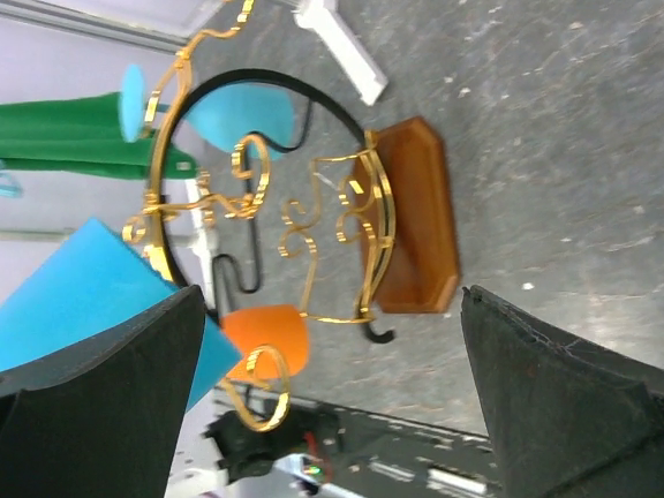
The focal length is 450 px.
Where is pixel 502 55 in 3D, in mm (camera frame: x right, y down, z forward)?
(160, -181, 419)

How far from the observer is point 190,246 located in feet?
2.93

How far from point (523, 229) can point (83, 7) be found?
2.748 ft

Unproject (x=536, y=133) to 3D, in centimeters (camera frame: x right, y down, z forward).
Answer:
(18.3, -10.3, 39.8)

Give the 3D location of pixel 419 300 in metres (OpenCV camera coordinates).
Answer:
(0.095, 0.056, 0.492)

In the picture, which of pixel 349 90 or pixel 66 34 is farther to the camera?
pixel 66 34

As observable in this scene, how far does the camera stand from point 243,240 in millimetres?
807

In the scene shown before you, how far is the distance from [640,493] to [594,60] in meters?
0.39

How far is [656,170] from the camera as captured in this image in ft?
1.09

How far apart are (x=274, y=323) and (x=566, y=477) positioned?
409mm

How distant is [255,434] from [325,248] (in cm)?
27.4

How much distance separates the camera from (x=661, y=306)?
0.33m

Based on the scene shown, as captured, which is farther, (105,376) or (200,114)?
(200,114)

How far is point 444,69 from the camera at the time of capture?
18.43 inches

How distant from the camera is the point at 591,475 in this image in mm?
74

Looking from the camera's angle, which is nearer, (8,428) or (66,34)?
(8,428)

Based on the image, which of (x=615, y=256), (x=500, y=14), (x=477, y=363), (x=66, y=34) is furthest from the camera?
(x=66, y=34)

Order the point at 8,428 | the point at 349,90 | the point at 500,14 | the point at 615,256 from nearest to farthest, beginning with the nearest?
the point at 8,428, the point at 615,256, the point at 500,14, the point at 349,90

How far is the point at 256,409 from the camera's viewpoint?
2.455 feet

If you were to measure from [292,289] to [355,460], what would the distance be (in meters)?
0.26

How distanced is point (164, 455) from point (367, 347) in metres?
0.48

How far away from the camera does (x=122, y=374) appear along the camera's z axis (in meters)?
0.09

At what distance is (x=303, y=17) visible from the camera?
59.3 centimetres
